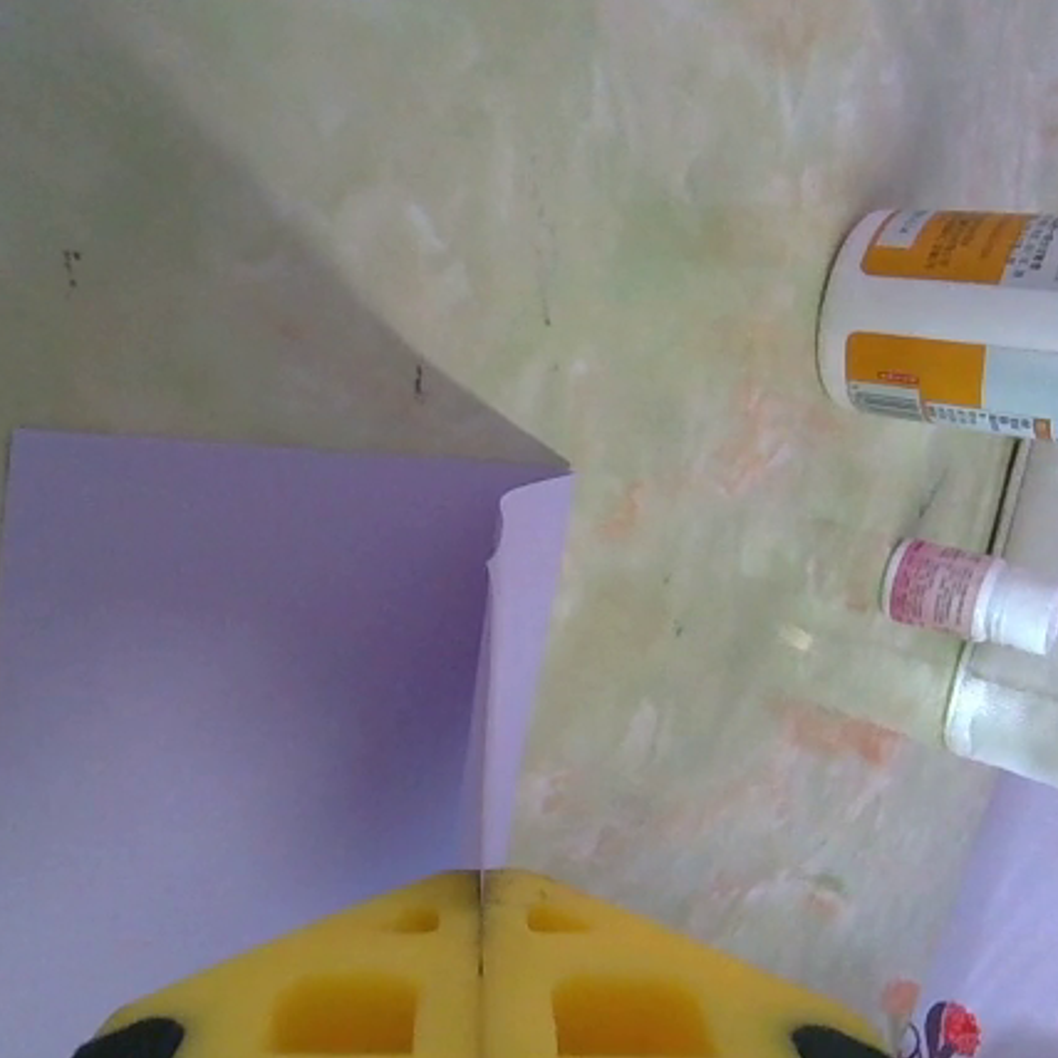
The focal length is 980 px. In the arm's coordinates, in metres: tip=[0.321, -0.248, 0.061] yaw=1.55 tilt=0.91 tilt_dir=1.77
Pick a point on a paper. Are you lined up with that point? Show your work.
Paper: pixel (249, 737)
Spot straight below the gripper: (201, 717)
Offset right in the image ≈ 0.007 m
Offset up in the image ≈ -0.006 m
Image right, in the arm's axes = (cos(yaw), sin(yaw)) = (cos(1.55), sin(1.55)) = (0.021, 1.000)
Image up, in the arm's axes = (-sin(yaw), cos(yaw)) = (-1.000, 0.021)
Move = offset right × image right + offset up × image up = 0.007 × (0.021, 1.000) + (-0.006) × (-1.000, 0.021) = (0.006, 0.007) m
Goal = tip + move = (0.321, -0.248) + (0.006, 0.007) = (0.327, -0.241) m
Length of the move = √(0.006² + 0.007²) = 0.009 m
Lined up (within 0.02 m)? 0.009 < 0.02, so yes
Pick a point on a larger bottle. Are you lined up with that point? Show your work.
Larger bottle: pixel (1051, 328)
Spot straight below the gripper: (201, 717)
Offset right in the image ≈ 0.176 m
Offset up in the image ≈ 0.039 m
Image right, in the arm's axes = (cos(yaw), sin(yaw)) = (cos(1.55), sin(1.55)) = (0.021, 1.000)
Image up, in the arm's axes = (-sin(yaw), cos(yaw)) = (-1.000, 0.021)
Move = offset right × image right + offset up × image up = 0.176 × (0.021, 1.000) + 0.039 × (-1.000, 0.021) = (-0.035, 0.177) m
Goal = tip + move = (0.321, -0.248) + (-0.035, 0.177) = (0.286, -0.071) m
Length of the move = √((-0.035)² + 0.177²) = 0.180 m
Lined up (within 0.02 m)? 0.180 ≥ 0.02, so no
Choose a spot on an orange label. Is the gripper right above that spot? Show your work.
Orange label: pixel (947, 246)
Spot straight below the gripper: (201, 717)
Offset right in the image ≈ 0.184 m
Offset up in the image ≈ 0.054 m
Image right, in the arm's axes = (cos(yaw), sin(yaw)) = (cos(1.55), sin(1.55)) = (0.021, 1.000)
Image up, in the arm's axes = (-sin(yaw), cos(yaw)) = (-1.000, 0.021)
Move = offset right × image right + offset up × image up = 0.184 × (0.021, 1.000) + 0.054 × (-1.000, 0.021) = (-0.050, 0.185) m
Goal = tip + move = (0.321, -0.248) + (-0.050, 0.185) = (0.271, -0.063) m
Length of the move = √((-0.050)² + 0.185²) = 0.192 m
Lined up (within 0.02 m)? 0.192 ≥ 0.02, so no
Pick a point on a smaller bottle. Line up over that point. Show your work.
Smaller bottle: pixel (942, 588)
Spot straight below the gripper: (201, 717)
Offset right in the image ≈ 0.264 m
Offset up in the image ≈ -0.054 m, after correcting for the viewing angle (in raw pixels, the point is above the landing spot)
Image right, in the arm's axes = (cos(yaw), sin(yaw)) = (cos(1.55), sin(1.55)) = (0.021, 1.000)
Image up, in the arm's axes = (-sin(yaw), cos(yaw)) = (-1.000, 0.021)
Move = offset right × image right + offset up × image up = 0.264 × (0.021, 1.000) + (-0.054) × (-1.000, 0.021) = (0.060, 0.263) m
Goal = tip + move = (0.321, -0.248) + (0.060, 0.263) = (0.381, 0.015) m
Length of the move = √(0.060² + 0.263²) = 0.270 m
Lined up before the move (within 0.02 m)? 0.270 ≥ 0.02, so no
